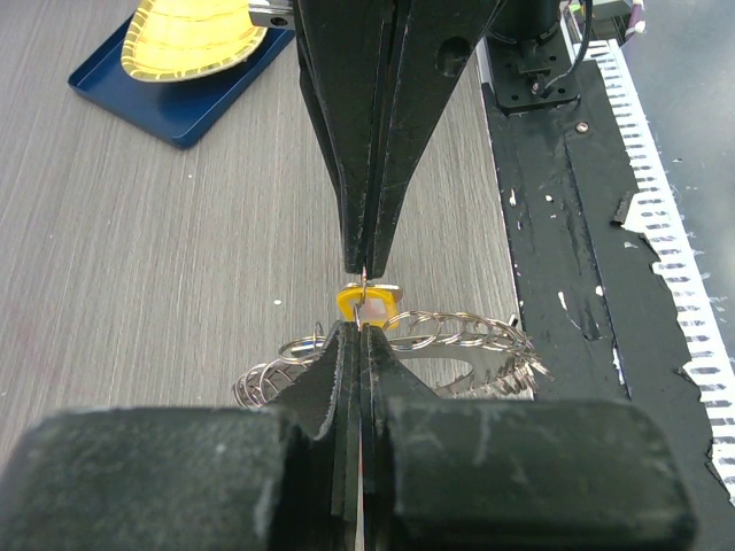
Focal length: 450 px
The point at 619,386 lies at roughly three hundred one millimetres from the camera.
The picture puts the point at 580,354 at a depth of three hundred thirteen millimetres.
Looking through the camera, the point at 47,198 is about four hundred sixty-five millimetres away.
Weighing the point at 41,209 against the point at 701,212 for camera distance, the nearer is the point at 701,212.
